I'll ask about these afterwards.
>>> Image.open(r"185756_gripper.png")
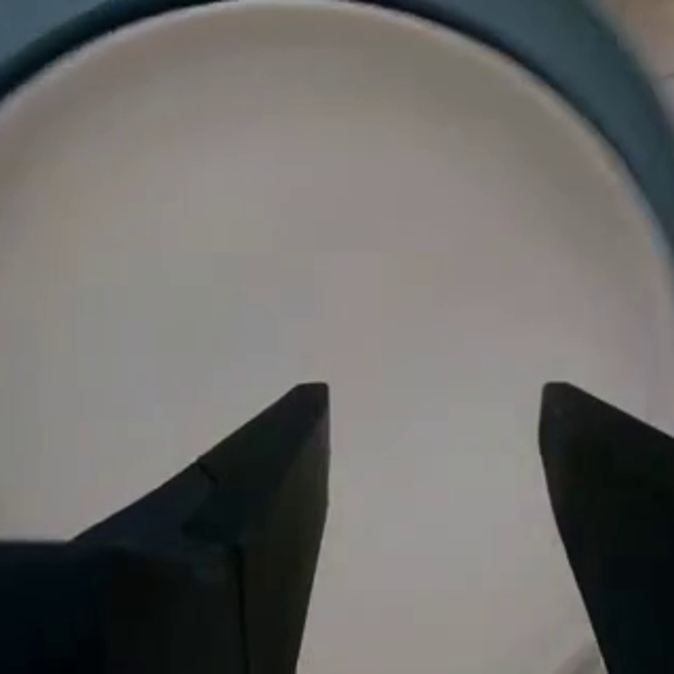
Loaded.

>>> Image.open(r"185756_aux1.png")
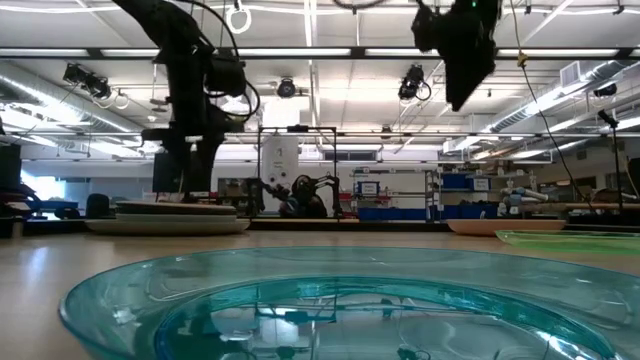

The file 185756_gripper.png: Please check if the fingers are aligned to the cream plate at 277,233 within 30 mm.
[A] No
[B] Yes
A
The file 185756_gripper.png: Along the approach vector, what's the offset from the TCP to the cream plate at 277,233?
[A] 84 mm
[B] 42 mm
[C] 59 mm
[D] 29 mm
A
